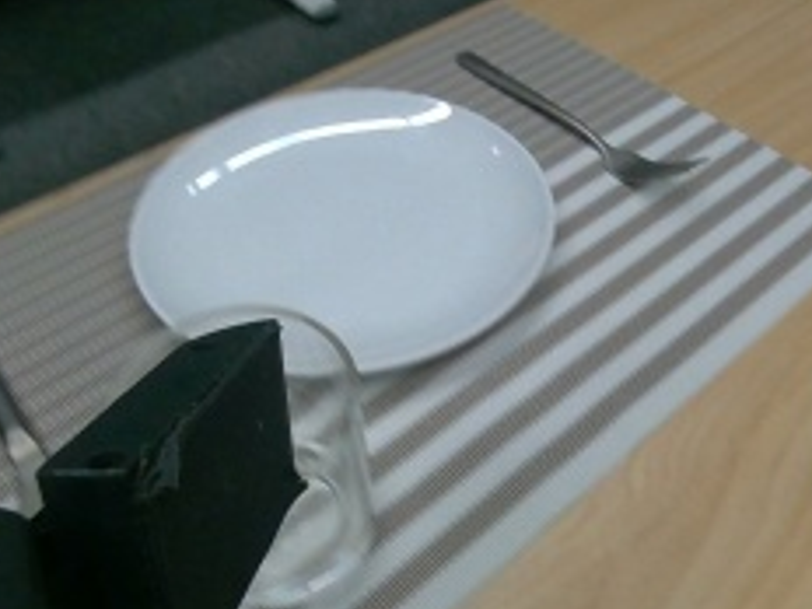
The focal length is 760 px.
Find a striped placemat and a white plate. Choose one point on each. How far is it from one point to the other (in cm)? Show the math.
Striped placemat: at (687, 274), depth ~ 38.1 cm
White plate: at (348, 222), depth ~ 38.6 cm
Offset across the image ~ 17.4 cm
Depth offset = 38.6 - 38.1 = 0.5 cm
Distance = sqrt(offset across the image**2 + depth offset**2) = sqrt(17.4**2 + 0.5**2) = 17.4 cm
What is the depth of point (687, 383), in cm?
34.0
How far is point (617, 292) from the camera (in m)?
0.37
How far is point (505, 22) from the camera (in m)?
0.52
